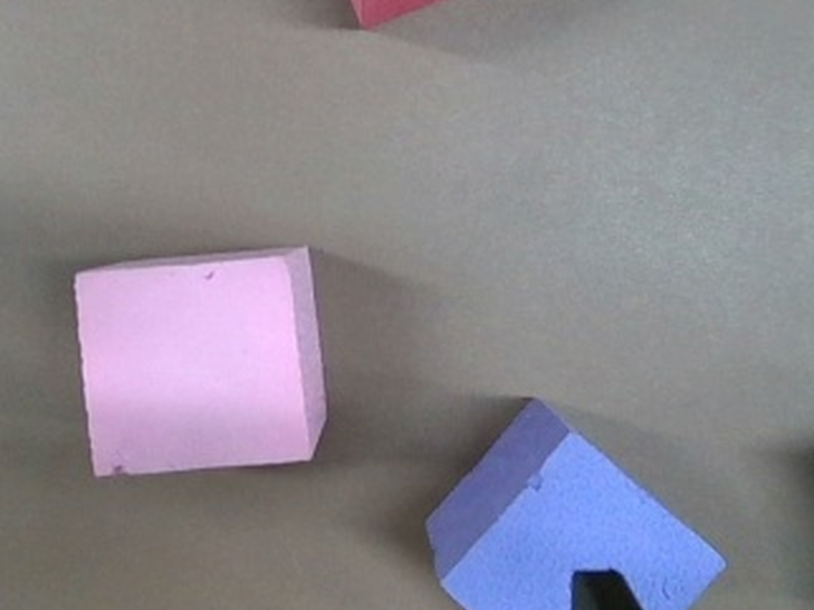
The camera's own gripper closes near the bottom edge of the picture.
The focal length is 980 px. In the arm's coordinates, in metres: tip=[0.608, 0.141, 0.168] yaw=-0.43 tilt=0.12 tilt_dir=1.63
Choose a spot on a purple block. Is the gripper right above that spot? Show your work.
Purple block: at (570, 542)
Going straight down, the gripper lands at: (341, 397)
Offset right in the picture: about 0.068 m
Offset up in the picture: about -0.030 m
Picture right, in the arm's axes = (cos(yaw), sin(yaw)) = (cos(-0.43), sin(-0.43)) = (0.909, -0.417)
Picture up, in the arm's axes = (-sin(yaw), cos(yaw)) = (0.417, 0.909)
Move = offset right * picture right + offset up * picture up = 0.068 * (0.909, -0.417) + (-0.030) * (0.417, 0.909) = (0.049, -0.056) m
New position = tip + move = (0.608, 0.141) + (0.049, -0.056) = (0.657, 0.085) m
Distance to move = sqrt(0.049^2 + (-0.056)^2) = 0.074 m
Lined up (within 0.02 m)? 0.074 >= 0.02, so no
